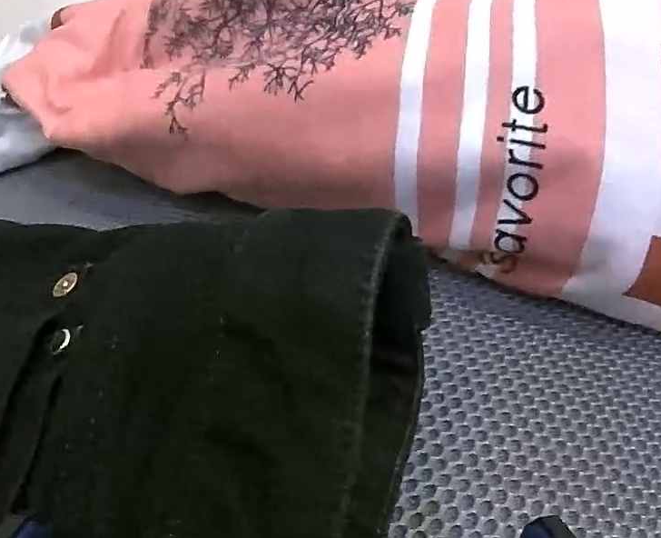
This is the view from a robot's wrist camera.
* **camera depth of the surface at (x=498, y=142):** 19.2 cm
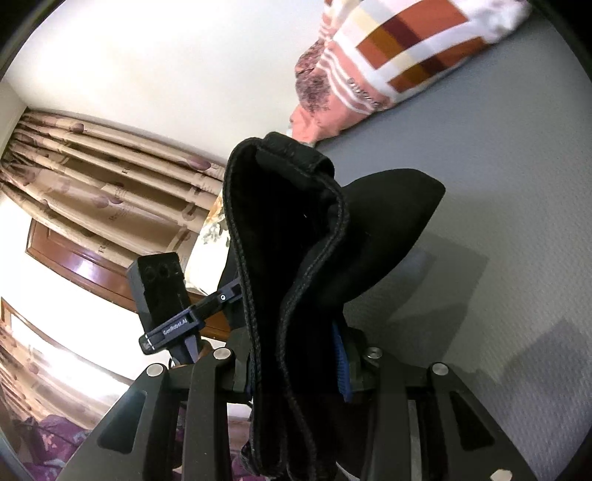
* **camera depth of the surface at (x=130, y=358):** 105.6 cm
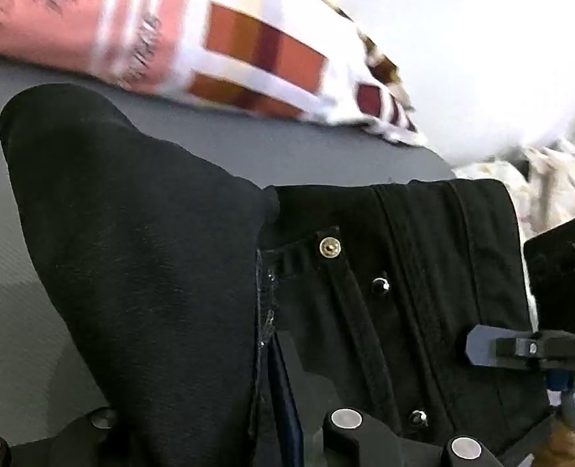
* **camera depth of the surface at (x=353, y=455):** 7.4 cm
